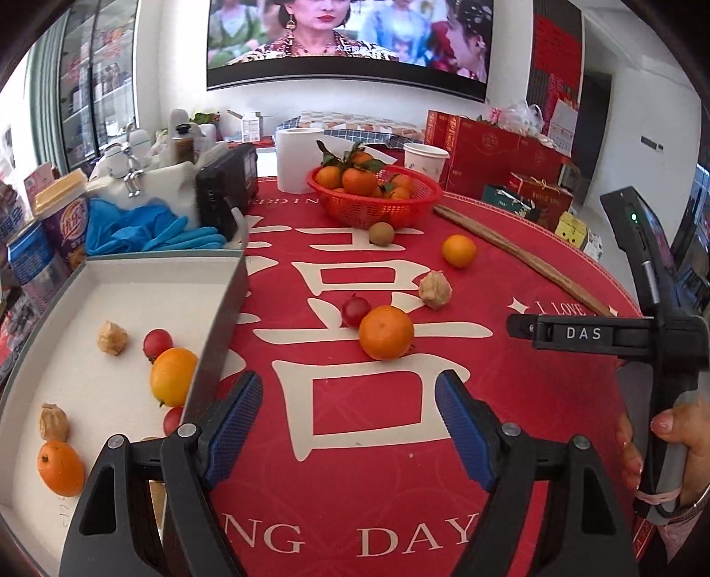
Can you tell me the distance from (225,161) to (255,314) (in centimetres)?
18.2

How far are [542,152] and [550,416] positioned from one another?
66.93 inches

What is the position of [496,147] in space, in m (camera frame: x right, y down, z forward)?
(0.798, -0.837, 1.129)

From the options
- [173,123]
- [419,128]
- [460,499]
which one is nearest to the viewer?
[460,499]

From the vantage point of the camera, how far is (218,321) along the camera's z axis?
15.7 cm

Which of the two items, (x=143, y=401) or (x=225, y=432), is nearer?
(x=225, y=432)

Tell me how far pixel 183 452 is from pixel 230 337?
0.423ft

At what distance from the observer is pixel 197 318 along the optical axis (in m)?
0.20

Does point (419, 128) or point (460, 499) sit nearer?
point (460, 499)

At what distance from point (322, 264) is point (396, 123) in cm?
167.1

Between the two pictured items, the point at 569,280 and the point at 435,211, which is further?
the point at 435,211

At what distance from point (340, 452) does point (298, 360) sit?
68 millimetres

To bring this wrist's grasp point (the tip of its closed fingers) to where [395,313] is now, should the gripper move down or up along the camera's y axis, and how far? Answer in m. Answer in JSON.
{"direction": "up", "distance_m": 0.028}

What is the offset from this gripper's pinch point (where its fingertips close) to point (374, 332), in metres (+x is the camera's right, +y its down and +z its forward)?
(0.017, -0.017, 0.036)

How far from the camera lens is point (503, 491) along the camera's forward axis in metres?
0.05

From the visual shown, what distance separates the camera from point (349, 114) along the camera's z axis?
146.9 cm

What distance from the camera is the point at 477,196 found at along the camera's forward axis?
132.5cm

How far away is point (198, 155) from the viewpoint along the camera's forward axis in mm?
244

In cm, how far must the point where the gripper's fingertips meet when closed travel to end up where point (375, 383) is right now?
4.5

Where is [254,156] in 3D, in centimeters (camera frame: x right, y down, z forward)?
(-13.5, -21.2, 33.7)

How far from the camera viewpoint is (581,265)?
0.32 meters

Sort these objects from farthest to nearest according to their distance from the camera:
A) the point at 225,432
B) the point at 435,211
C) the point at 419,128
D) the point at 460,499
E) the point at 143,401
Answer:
1. the point at 419,128
2. the point at 435,211
3. the point at 143,401
4. the point at 460,499
5. the point at 225,432

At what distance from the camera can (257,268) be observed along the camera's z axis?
25.1 centimetres

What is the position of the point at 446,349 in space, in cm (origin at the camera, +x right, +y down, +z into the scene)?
(7.3, 3.4, 19.1)

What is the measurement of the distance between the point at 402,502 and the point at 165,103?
2318mm

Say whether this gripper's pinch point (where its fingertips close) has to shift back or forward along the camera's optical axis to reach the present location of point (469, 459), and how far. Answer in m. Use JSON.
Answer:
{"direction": "back", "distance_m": 0.059}

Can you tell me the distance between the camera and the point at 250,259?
0.856ft
